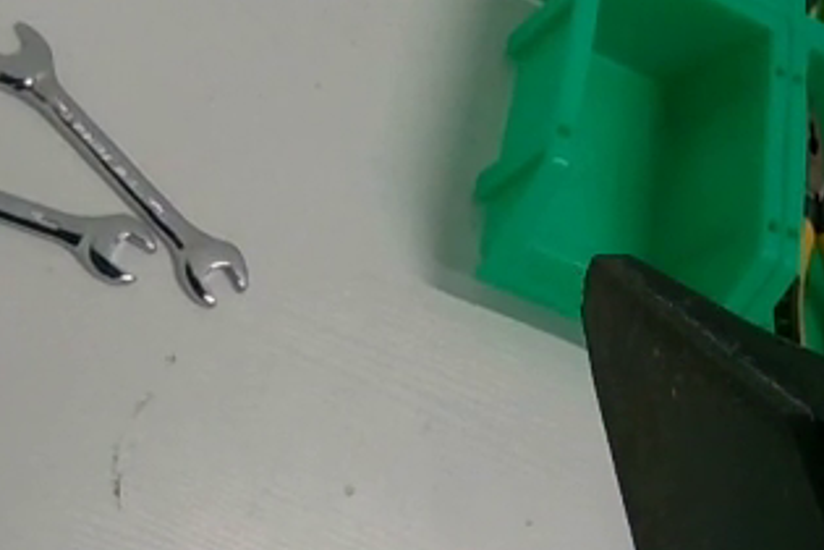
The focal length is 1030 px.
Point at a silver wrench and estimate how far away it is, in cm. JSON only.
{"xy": [27, 72], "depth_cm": 44.0}
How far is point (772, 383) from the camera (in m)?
0.093
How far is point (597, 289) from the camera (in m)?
0.145
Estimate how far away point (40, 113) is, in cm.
43.9
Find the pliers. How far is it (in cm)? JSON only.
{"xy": [822, 229], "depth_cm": 52.1}
